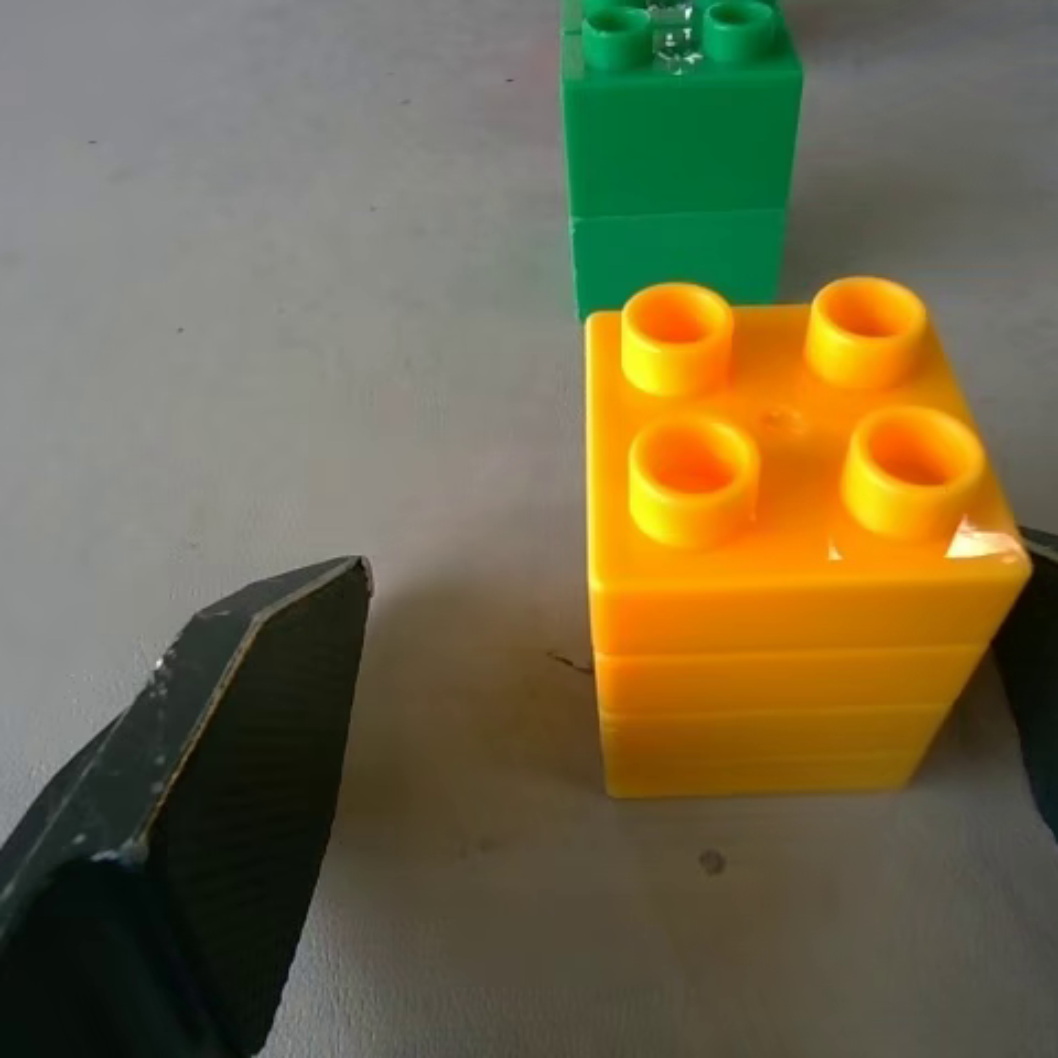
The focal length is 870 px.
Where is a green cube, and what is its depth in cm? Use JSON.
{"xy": [682, 146], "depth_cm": 10.9}
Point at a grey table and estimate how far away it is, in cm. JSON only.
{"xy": [217, 285], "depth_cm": 14.3}
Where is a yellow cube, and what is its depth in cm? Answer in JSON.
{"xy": [787, 549], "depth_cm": 6.5}
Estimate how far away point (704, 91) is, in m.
0.104
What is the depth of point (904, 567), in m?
0.064
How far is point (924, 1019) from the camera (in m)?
0.075
